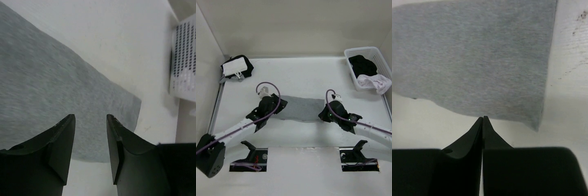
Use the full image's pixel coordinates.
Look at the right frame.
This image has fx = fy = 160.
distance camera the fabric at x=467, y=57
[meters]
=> 0.243 meters
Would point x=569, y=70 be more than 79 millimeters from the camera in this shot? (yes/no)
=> Yes
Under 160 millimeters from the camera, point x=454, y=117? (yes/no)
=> No
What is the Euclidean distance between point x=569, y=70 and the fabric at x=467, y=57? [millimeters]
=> 141 millimeters
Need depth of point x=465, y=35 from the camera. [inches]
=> 9.4 inches
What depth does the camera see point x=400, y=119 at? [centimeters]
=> 35.9 centimeters
